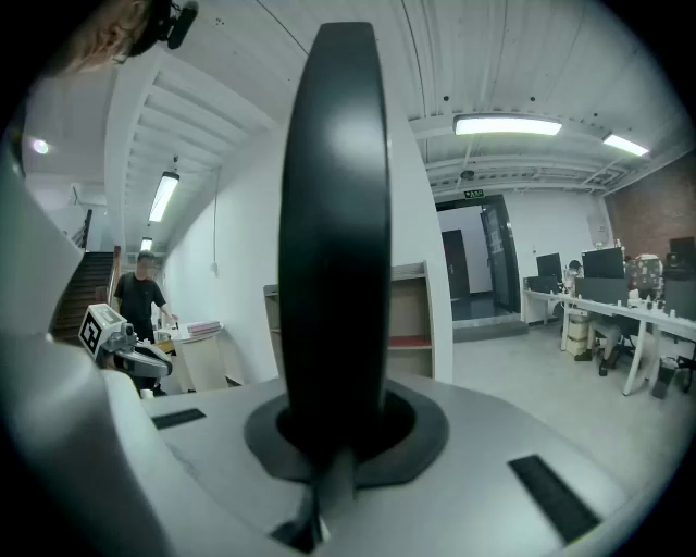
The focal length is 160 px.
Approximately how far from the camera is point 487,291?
3.027 m

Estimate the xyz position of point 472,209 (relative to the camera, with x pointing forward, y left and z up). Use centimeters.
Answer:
(305.9, -275.9, 161.9)

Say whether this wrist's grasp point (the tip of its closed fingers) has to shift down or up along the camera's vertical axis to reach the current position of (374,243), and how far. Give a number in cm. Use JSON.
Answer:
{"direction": "up", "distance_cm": 6.3}

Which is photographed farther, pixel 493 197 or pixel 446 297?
pixel 493 197

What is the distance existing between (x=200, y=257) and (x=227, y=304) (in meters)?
0.879

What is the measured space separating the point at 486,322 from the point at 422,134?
337.9 cm

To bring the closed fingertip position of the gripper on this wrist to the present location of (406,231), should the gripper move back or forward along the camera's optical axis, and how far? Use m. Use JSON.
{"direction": "forward", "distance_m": 0.607}

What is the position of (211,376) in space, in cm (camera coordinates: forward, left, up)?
(97.3, 112.9, -78.1)

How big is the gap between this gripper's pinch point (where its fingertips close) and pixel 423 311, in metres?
0.674

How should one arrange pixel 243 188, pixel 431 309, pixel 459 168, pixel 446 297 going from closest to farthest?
pixel 431 309, pixel 446 297, pixel 243 188, pixel 459 168

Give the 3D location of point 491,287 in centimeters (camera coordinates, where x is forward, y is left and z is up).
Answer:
(299.8, -310.9, -15.9)

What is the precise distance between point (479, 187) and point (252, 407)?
3.559 meters

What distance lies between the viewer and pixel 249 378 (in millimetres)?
1264

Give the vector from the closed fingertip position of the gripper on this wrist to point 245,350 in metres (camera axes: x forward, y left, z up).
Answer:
(1.141, 0.935, -0.573)

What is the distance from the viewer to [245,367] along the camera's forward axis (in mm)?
1274

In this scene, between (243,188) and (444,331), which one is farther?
(243,188)

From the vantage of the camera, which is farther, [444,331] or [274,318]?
[274,318]

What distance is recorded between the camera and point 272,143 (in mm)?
1093

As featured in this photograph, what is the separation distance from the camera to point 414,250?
0.702 meters

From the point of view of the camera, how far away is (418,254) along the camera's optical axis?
69.7cm

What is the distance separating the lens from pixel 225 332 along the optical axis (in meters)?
1.369

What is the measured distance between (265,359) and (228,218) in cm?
132.9

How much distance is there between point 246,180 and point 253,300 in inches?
43.13

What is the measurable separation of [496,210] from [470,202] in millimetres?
588

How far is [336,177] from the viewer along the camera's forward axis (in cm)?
4.3

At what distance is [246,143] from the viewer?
1.256 m

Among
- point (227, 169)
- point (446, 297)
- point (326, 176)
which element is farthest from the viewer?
point (227, 169)
